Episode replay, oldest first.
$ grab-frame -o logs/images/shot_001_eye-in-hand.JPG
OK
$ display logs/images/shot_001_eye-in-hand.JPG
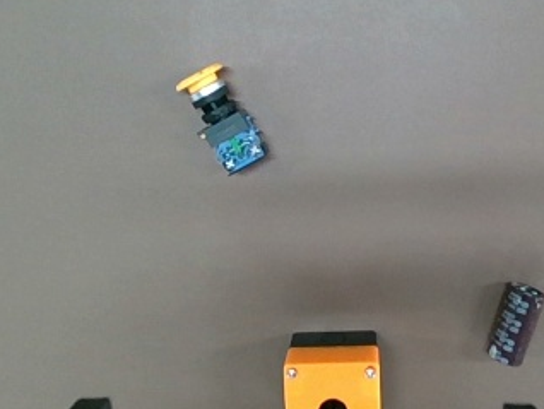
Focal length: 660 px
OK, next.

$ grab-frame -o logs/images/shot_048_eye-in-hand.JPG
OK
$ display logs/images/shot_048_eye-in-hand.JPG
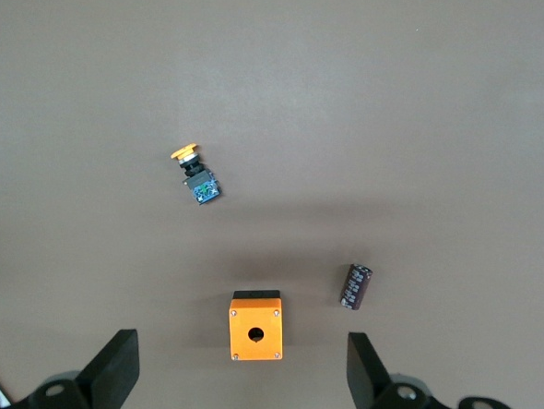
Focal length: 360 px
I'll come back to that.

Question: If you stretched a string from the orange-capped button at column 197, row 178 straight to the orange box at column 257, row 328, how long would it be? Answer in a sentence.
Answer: From the orange-capped button at column 197, row 178 to the orange box at column 257, row 328 it is 22.5 cm.

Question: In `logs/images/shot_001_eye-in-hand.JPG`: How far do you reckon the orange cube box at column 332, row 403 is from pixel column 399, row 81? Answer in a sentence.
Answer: The distance from the orange cube box at column 332, row 403 to pixel column 399, row 81 is 25.3 cm.

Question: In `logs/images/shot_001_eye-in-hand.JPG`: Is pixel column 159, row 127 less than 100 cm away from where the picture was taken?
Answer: Yes.

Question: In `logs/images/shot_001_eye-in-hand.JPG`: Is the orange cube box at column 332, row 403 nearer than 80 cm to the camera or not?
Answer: Yes.

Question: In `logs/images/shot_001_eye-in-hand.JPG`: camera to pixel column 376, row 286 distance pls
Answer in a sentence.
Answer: In camera coordinates, pixel column 376, row 286 has a depth of 54.1 cm.

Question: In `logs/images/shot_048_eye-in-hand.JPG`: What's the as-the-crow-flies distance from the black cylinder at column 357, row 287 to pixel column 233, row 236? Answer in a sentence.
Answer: The actual distance between the black cylinder at column 357, row 287 and pixel column 233, row 236 is close to 19.4 cm.

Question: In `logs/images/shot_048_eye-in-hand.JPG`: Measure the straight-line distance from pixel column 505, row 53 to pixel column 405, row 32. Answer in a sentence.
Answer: The segment joining pixel column 505, row 53 and pixel column 405, row 32 has a length of 14.1 cm.

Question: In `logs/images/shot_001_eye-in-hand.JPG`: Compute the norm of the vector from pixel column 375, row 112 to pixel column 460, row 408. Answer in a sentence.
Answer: The 3D distance between pixel column 375, row 112 and pixel column 460, row 408 comes to 26.2 cm.

